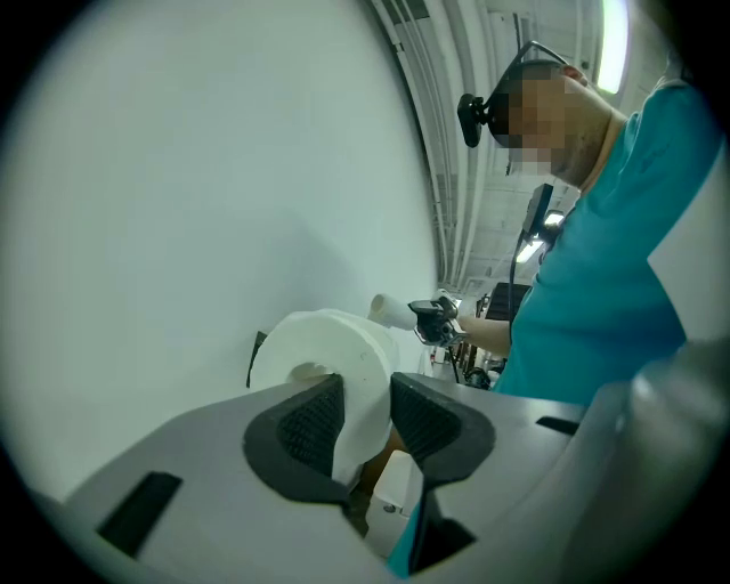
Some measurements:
The segment joining the surface at (x=462, y=177) and the surface at (x=254, y=229) has a length of 164.7 centimeters.
The surface at (x=447, y=260) lies at roughly 284.6 centimeters from the camera.
Looking through the camera, the surface at (x=462, y=177) is about 119.5 centimeters away.
Comparing how far the surface at (x=311, y=362) and the surface at (x=244, y=349) are from the camera, the farther is the surface at (x=244, y=349).
Given the surface at (x=355, y=390) and the surface at (x=254, y=229), the farther one from the lens is the surface at (x=254, y=229).
The camera is separated from the surface at (x=275, y=319) by 27.0 centimeters.
